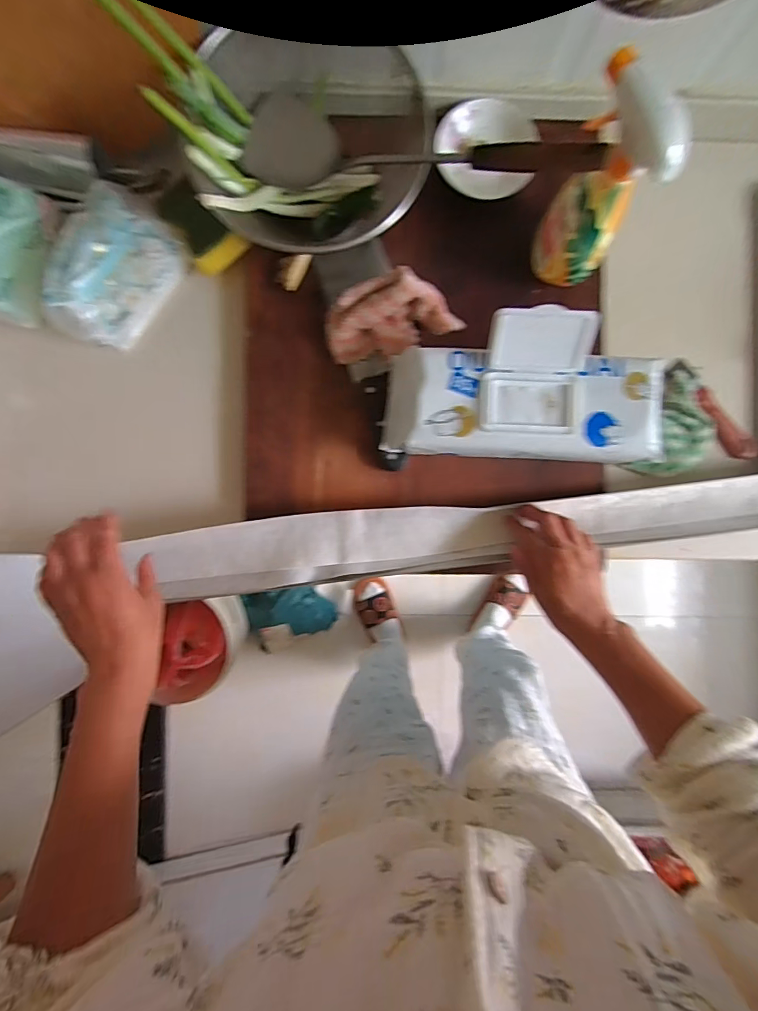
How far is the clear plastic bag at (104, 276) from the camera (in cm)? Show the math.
Edge pixels: (151, 207), (61, 333)
Real span ≈ 17.5 cm
Span in the image = √((151 - 61)² + (333 - 207)²) = 155 px
Focal length ≈ 440 px
Depth = focal length × real span / span in the image = 440 × 17.5 / 155 = 49.7 cm
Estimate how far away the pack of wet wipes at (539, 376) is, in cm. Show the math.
Edge pixels: (388, 378), (664, 387)
Real span ≈ 28.8 cm
Span in the image = √((664 - 388)² + (387 - 378)²) = 276 px
Depth = focal length × real span / span in the image = 440 × 28.8 / 276 = 45.9 cm
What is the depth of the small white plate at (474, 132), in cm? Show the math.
Edge pixels: (433, 139), (539, 139)
Real span ≈ 12.4 cm
Span in the image = 539 - 433 = 106 px
Depth = focal length × real span / span in the image = 440 × 12.4 / 106 = 51.5 cm
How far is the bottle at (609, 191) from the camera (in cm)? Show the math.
Edge pixels: (637, 53), (541, 282)
Real span ≈ 23.8 cm
Span in the image = √((637 - 541)² + (282 - 53)²) = 248 px
Depth = focal length × real span / span in the image = 440 × 23.8 / 248 = 42.2 cm
